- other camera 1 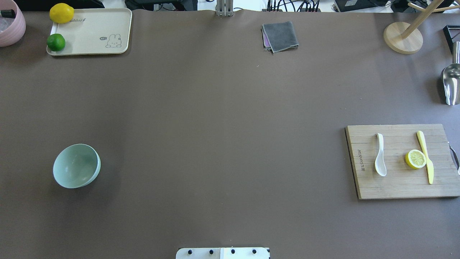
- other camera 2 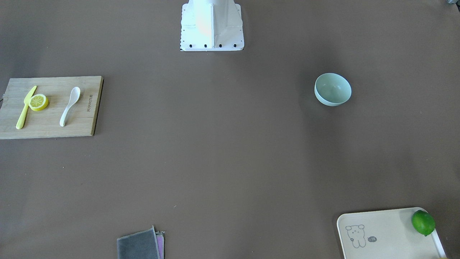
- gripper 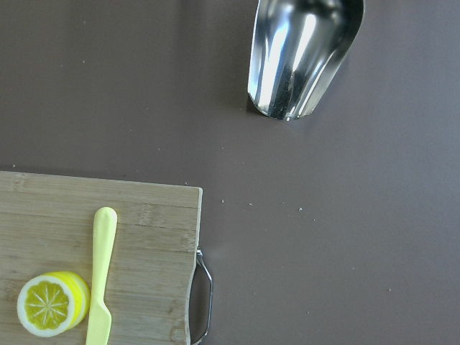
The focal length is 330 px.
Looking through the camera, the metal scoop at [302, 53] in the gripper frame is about 32.7 centimetres away.
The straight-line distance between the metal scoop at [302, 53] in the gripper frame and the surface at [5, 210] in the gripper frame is 33.9 centimetres.
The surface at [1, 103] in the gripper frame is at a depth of 35.9 centimetres.
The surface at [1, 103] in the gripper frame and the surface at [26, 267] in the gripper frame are 17.7 centimetres apart.
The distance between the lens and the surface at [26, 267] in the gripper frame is 33.8 centimetres.
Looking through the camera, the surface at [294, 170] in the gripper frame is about 34.7 centimetres away.
